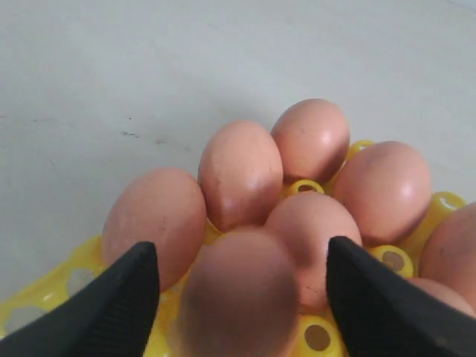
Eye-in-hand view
lateral offset of the brown egg at x=161, y=210 from the gripper fingers in cm? Round it. left by 3 centimetres
Q: in the gripper frame, how should the end effector translate to align with the yellow tray at x=317, y=340 in cm? Round it. right by 3 centimetres, down by 3 centimetres
What's the range from the camera to the yellow tray at x=317, y=340 in cm? Round it. 13 centimetres
